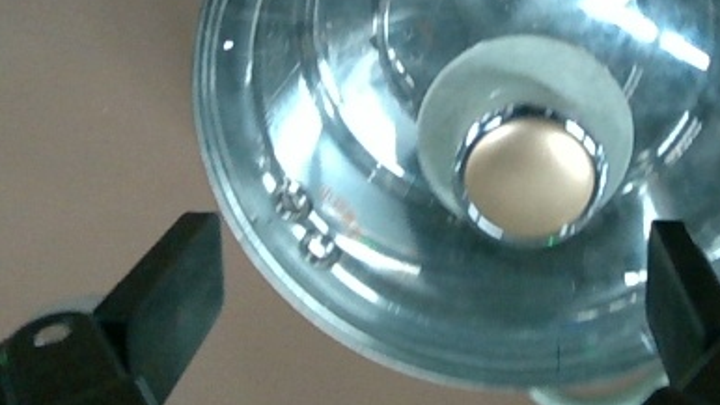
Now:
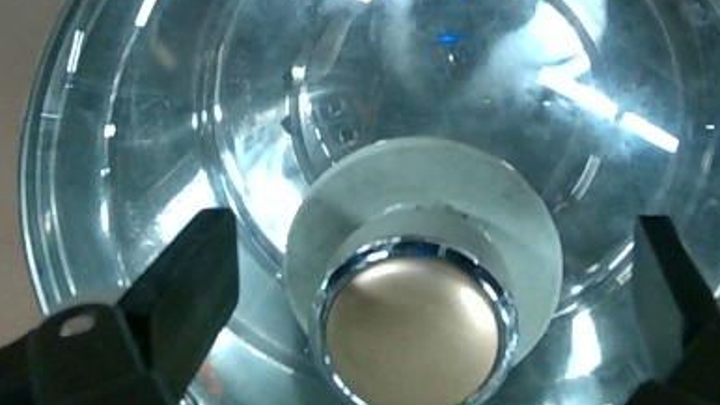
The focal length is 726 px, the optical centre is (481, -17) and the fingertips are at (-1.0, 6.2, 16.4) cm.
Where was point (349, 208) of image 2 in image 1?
[472, 88]
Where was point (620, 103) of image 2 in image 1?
[660, 25]
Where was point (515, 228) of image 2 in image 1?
[598, 104]
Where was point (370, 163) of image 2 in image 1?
[484, 55]
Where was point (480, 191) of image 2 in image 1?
[572, 76]
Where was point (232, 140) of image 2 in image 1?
[328, 56]
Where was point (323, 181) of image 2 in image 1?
[451, 70]
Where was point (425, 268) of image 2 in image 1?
[536, 126]
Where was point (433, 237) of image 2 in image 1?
[541, 103]
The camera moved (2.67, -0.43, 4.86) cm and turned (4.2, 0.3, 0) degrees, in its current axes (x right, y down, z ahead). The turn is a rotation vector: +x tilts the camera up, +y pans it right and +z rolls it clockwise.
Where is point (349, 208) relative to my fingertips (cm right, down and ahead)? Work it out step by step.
In image 1: (472, 88)
Lens distortion: small
With the camera's turn undone = (472, 88) rotated by (-4.2, -0.3, 0) degrees = (468, 143)
Disparity in x = 468 - 349 = 119 px
Pixels from centre = 468 - 481 = -13 px
Depth = (focal length × move right - pixels from centre × move ahead) / disparity = (726 × 2.67 - (-13) × 4.86) / 119 = (1938.42 - (-63.18)) / 119 = 2001.6 / 119 = 16.8 cm
Right of the camera = (x - centre x) × depth / focal length = (349 - 481) × 16.8 / 726 = -3.1 cm
Down from the camera = (y - centre y) × depth / focal length = (208 - (-17)) × 16.8 / 726 = 5.2 cm
From the fingertips = (right, down, depth) - fingertips = (-3.1, 5.2, 16.8) - (-1.0, 6.2, 16.4) = (-2.1, -1.0, 0.4) cm
Between the fingers? maybe
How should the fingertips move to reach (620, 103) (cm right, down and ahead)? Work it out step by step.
In image 1: (660, 25)
Lens distortion: small
With the camera's turn undone = (660, 25) rotated by (-4.2, -0.3, 0) degrees = (657, 79)
Disparity in x = 657 - 620 = 37 px
Pixels from centre = 657 - 481 = 176 px
Depth = (focal length × move right - pixels from centre × move ahead) / disparity = (726 × 2.67 - 176 × 4.86) / 37 = (1938.42 - 855.36) / 37 = 1083.06 / 37 = 29.3 cm
Right of the camera = (x - centre x) × depth / focal length = (620 - 481) × 29.3 / 726 = 5.6 cm
Down from the camera = (y - centre y) × depth / focal length = (103 - (-17)) × 29.3 / 726 = 4.8 cm
From the fingertips = (right, down, depth) - fingertips = (5.6, 4.8, 29.3) - (-1.0, 6.2, 16.4) = (6.6, -1.4, 12.9) cm
Between the fingers? no
